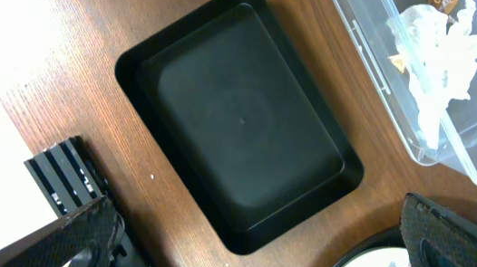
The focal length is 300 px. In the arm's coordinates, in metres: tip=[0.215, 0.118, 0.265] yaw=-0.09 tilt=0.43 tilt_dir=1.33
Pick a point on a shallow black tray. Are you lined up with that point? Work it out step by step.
Shallow black tray: at (217, 83)
Spot straight below the gripper: (245, 127)
Error right in the picture ≈ -0.035 m
Error up in the picture ≈ 0.054 m
Picture right, in the arm's axes = (cos(yaw), sin(yaw)) = (cos(-0.09), sin(-0.09)) = (0.996, -0.090)
Picture up, in the arm's axes = (-sin(yaw), cos(yaw)) = (0.090, 0.996)
Move = error right × picture right + error up × picture up = -0.035 × (0.996, -0.090) + 0.054 × (0.090, 0.996) = (-0.030, 0.057) m
Goal = tip + move = (0.215, 0.118) + (-0.030, 0.057) = (0.185, 0.175) m
Distance to move = √((-0.030)² + 0.057²) = 0.064 m
Lined up (within 0.02 m)? 0.064 ≥ 0.02, so no
